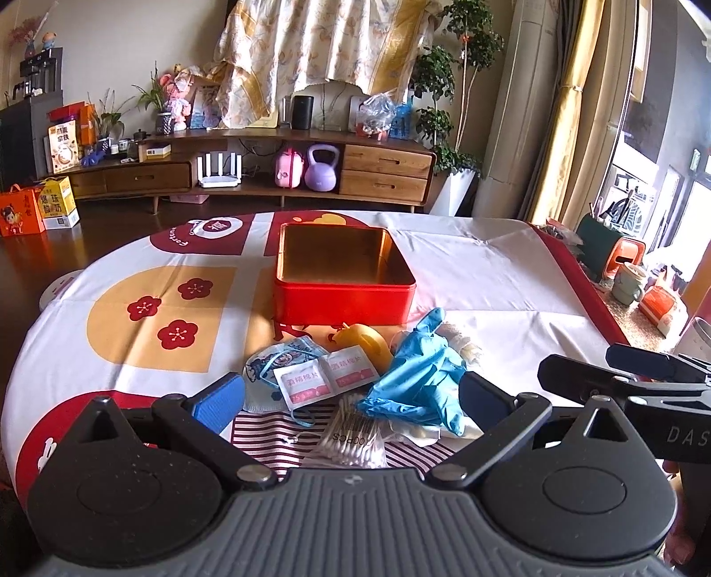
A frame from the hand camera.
**How far from the camera would you say the surface at <222, 140> is in m?**
1.653 m

**The yellow bottle at <362, 339>: less than 0.53 m from camera?**
Yes

**Quick one: the open red tin at <344, 304> nearer the lens than the wooden TV cabinet at <266, 168>?**
Yes

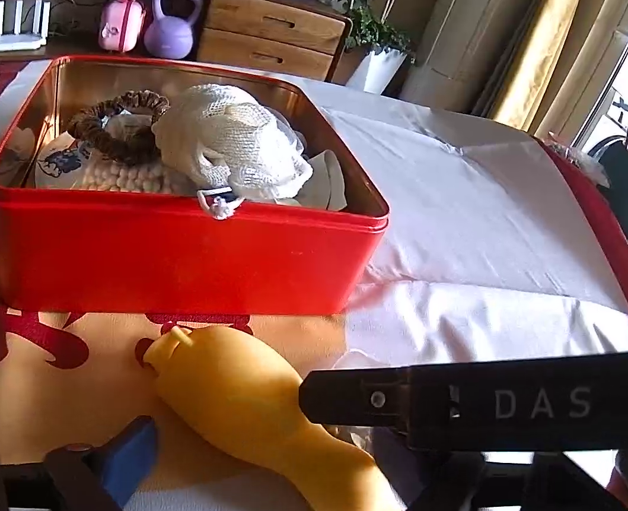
**How far from the camera would you say the surface at <144, 333> is in m?**
0.183 m

**The soft yellow toy at <246, 415>: less than 0.07 m from camera?**
No

**Quick one: the open red tin at <181, 254> nearer the lens than the purple kettlebell at <175, 23>?**
Yes

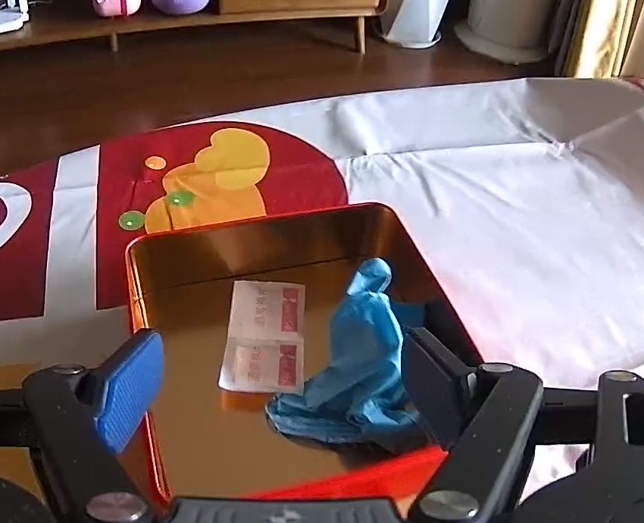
**How far from the camera would you say the crumpled blue glove at <356, 373> is in m?**
0.313 m

**The surface at <192, 156>: less than 1 m from camera?**
Yes

**Quick one: the tablecloth at <553, 215> nearer the lens than the surface at <286, 522>?**
No

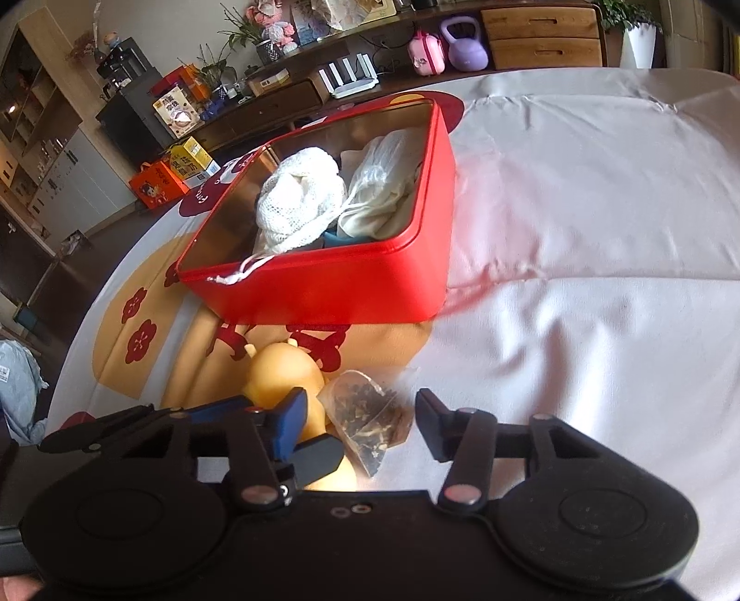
**How far from the camera would you say the red tin at <324, 287> is in m?**
0.186 m

**The tablecloth at <578, 208>: less than 0.3 m from camera?**
Yes

**Quick one: the yellow toy at <278, 370> nearer the lens than the surface at <333, 302>?**
Yes

